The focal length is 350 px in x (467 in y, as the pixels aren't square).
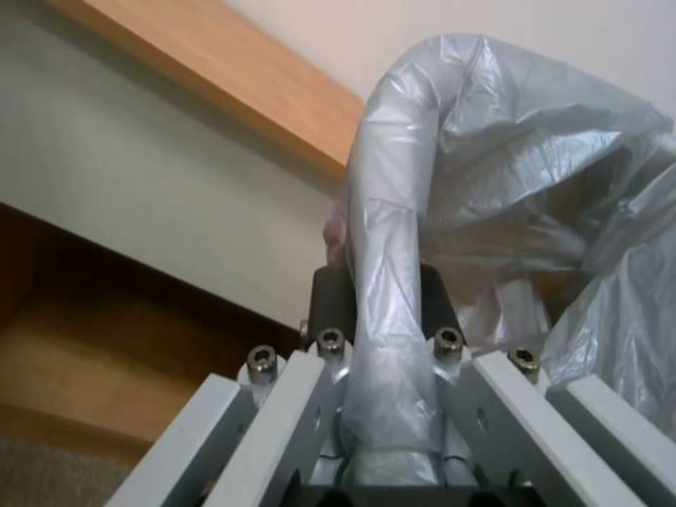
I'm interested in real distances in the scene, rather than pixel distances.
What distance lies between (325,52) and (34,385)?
0.55 metres

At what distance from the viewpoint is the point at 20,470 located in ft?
1.37

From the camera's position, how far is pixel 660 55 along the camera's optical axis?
64.5cm

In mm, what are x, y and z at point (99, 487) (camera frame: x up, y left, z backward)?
(-232, 314, -444)

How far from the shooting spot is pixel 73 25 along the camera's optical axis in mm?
248

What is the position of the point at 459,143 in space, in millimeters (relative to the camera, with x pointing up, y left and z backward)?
(33, -49, -139)

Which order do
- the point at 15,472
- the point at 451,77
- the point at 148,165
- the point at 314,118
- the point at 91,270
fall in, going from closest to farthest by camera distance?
1. the point at 451,77
2. the point at 148,165
3. the point at 314,118
4. the point at 15,472
5. the point at 91,270

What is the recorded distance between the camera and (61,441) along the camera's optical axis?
43.8cm

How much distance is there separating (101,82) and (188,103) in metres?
0.07

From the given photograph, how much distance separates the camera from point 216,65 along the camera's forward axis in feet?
0.99

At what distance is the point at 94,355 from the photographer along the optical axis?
1.580 ft

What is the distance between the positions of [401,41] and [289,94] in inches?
12.28

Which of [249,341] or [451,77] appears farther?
[249,341]

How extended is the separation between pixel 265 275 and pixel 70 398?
0.998ft

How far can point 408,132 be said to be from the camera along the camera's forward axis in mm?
118

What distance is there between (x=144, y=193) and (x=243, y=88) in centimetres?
11.4

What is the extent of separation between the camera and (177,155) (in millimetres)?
295

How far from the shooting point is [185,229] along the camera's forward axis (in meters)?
0.32

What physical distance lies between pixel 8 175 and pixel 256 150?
0.21 metres

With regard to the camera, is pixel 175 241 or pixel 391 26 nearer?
pixel 175 241

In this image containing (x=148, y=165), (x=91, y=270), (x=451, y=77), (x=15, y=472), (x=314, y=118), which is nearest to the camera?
(x=451, y=77)

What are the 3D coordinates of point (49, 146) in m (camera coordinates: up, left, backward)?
(0.065, 0.241, -0.282)
